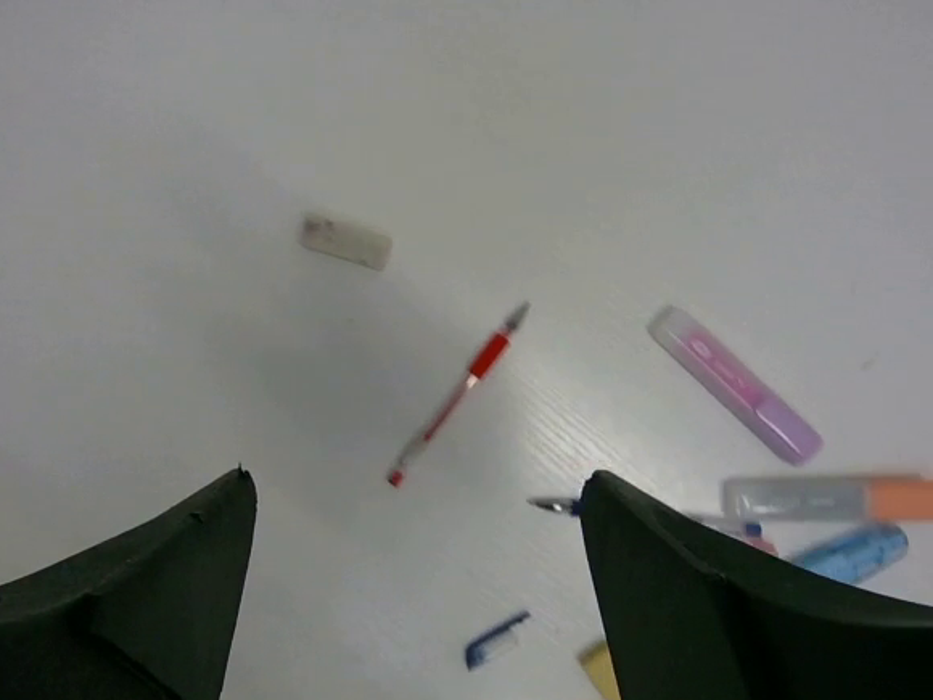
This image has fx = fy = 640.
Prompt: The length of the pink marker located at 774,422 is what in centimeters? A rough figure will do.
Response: ~12 cm

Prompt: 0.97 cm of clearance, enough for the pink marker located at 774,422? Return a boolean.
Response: false

